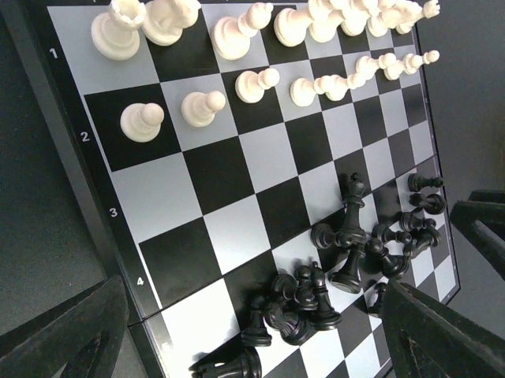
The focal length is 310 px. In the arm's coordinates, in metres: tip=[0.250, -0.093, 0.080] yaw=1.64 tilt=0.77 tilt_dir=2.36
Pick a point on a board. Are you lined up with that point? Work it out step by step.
Board: pixel (209, 209)
Going straight down, the gripper lands at: (184, 265)
Error right in the picture: about 0.013 m
Error up in the picture: about 0.026 m
Picture right, in the arm's axes = (cos(yaw), sin(yaw)) = (cos(1.64), sin(1.64)) = (-0.069, 0.998)
Picture up, in the arm's axes = (-sin(yaw), cos(yaw)) = (-0.998, -0.069)
Move = error right * picture right + error up * picture up = 0.013 * (-0.069, 0.998) + 0.026 * (-0.998, -0.069) = (-0.027, 0.011) m
New position = tip + move = (0.250, -0.093) + (-0.027, 0.011) = (0.223, -0.082) m
Length of the move = sqrt((-0.027)^2 + 0.011^2) = 0.029 m
Lined up (within 0.02 m)? 0.029 >= 0.02, so no
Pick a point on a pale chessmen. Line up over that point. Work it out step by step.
Pale chessmen: pixel (114, 35)
Going straight down, the gripper lands at: (184, 265)
Error right in the picture: about -0.034 m
Error up in the picture: about 0.093 m
Picture right, in the arm's axes = (cos(yaw), sin(yaw)) = (cos(1.64), sin(1.64)) = (-0.069, 0.998)
Picture up, in the arm's axes = (-sin(yaw), cos(yaw)) = (-0.998, -0.069)
Move = error right * picture right + error up * picture up = -0.034 * (-0.069, 0.998) + 0.093 * (-0.998, -0.069) = (-0.090, -0.040) m
New position = tip + move = (0.250, -0.093) + (-0.090, -0.040) = (0.160, -0.133) m
Length of the move = sqrt((-0.090)^2 + (-0.040)^2) = 0.098 m
Lined up already (within 0.02 m)? 0.098 >= 0.02, so no
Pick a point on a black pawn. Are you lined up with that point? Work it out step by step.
Black pawn: pixel (434, 204)
Going straight down, the gripper lands at: (184, 265)
Error right in the picture: about 0.203 m
Error up in the picture: about 0.027 m
Picture right, in the arm's axes = (cos(yaw), sin(yaw)) = (cos(1.64), sin(1.64)) = (-0.069, 0.998)
Picture up, in the arm's axes = (-sin(yaw), cos(yaw)) = (-0.998, -0.069)
Move = error right * picture right + error up * picture up = 0.203 * (-0.069, 0.998) + 0.027 * (-0.998, -0.069) = (-0.041, 0.201) m
New position = tip + move = (0.250, -0.093) + (-0.041, 0.201) = (0.209, 0.108) m
Length of the move = sqrt((-0.041)^2 + 0.201^2) = 0.205 m
Lined up (within 0.02 m)? 0.205 >= 0.02, so no
